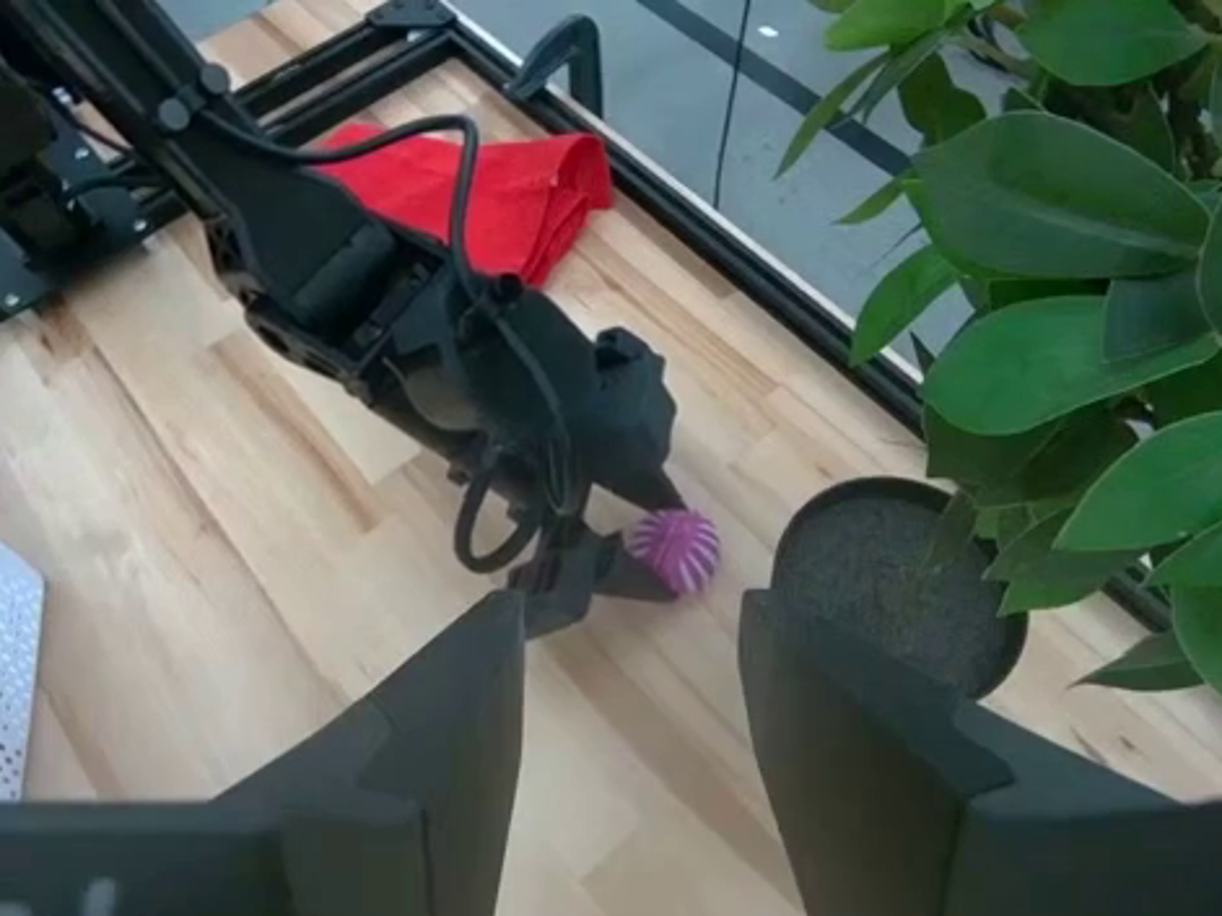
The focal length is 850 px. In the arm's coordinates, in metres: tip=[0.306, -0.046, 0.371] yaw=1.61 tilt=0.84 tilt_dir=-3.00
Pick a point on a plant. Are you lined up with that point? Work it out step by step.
Plant: at (1155, 341)
Spot straight below the gripper: (662, 839)
Error right in the image ≈ 0.085 m
Error up in the image ≈ 0.049 m
Image right, in the arm's axes = (cos(yaw), sin(yaw)) = (cos(1.61), sin(1.61)) = (-0.039, 0.999)
Image up, in the arm's axes = (-sin(yaw), cos(yaw)) = (-0.999, -0.039)
Move = error right × image right + error up × image up = 0.085 × (-0.039, 0.999) + 0.049 × (-0.999, -0.039) = (-0.052, 0.083) m
Target = tip + move = (0.306, -0.046) + (-0.052, 0.083) = (0.254, 0.037) m
Length of the move = √((-0.052)² + 0.083²) = 0.098 m
Lined up (within 0.02 m)? 0.098 ≥ 0.02, so no
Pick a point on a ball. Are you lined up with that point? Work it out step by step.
Ball: at (673, 548)
Spot straight below the gripper: (662, 839)
Error right in the image ≈ 0.014 m
Error up in the image ≈ 0.152 m
Image right, in the arm's axes = (cos(yaw), sin(yaw)) = (cos(1.61), sin(1.61)) = (-0.039, 0.999)
Image up, in the arm's axes = (-sin(yaw), cos(yaw)) = (-0.999, -0.039)
Move = error right × image right + error up × image up = 0.014 × (-0.039, 0.999) + 0.152 × (-0.999, -0.039) = (-0.152, 0.008) m
Target = tip + move = (0.306, -0.046) + (-0.152, 0.008) = (0.154, -0.038) m
Length of the move = √((-0.152)² + 0.008²) = 0.152 m
Lined up (within 0.02 m)? 0.152 ≥ 0.02, so no
